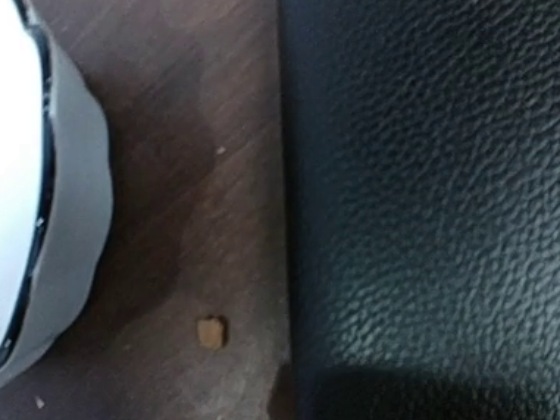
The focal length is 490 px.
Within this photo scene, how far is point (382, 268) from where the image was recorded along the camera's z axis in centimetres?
10.4

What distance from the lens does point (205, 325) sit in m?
0.135

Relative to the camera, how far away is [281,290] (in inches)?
5.20

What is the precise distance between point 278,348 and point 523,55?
3.81 inches

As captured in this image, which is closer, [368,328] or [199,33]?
[368,328]

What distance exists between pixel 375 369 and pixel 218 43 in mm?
106

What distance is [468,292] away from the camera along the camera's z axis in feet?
0.323

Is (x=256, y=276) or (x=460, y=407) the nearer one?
(x=460, y=407)

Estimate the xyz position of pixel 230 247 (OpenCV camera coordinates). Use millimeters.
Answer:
(-14, 10, 138)

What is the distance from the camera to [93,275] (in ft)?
0.473

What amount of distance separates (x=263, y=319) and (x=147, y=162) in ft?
0.197

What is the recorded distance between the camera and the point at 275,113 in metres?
0.140

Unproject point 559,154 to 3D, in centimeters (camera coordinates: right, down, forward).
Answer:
(6.0, -1.2, 9.5)

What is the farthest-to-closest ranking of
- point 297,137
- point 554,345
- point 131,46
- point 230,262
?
point 131,46 > point 230,262 > point 297,137 > point 554,345

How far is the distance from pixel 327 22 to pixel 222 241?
0.215 feet

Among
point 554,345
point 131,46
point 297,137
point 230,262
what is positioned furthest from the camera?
point 131,46

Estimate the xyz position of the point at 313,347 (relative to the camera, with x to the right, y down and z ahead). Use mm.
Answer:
(8, 31, 109)

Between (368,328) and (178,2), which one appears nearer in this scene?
(368,328)

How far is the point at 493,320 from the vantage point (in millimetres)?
96

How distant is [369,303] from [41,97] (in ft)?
0.297

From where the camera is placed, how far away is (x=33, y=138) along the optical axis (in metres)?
0.107

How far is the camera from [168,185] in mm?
146

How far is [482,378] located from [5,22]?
15.1 centimetres
